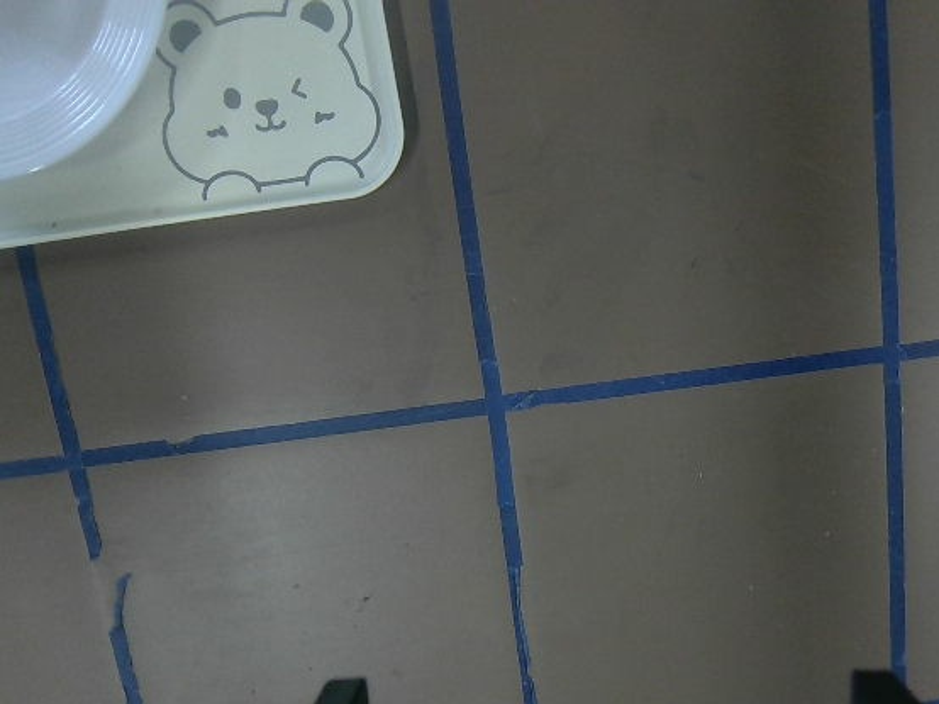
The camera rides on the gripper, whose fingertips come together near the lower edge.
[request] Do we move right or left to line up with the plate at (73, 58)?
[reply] left
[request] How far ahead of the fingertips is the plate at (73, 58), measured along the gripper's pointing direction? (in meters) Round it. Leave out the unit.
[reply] 0.26
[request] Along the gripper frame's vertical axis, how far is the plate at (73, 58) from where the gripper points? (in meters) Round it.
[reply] up by 0.21
